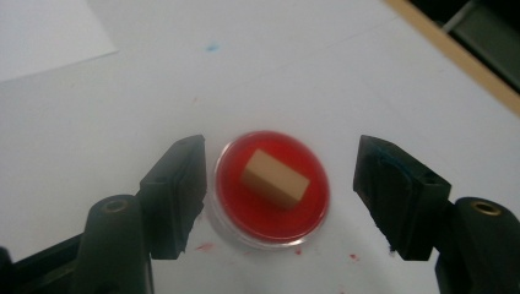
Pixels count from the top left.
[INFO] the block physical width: 23mm
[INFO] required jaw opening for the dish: 74mm
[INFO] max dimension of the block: 35mm
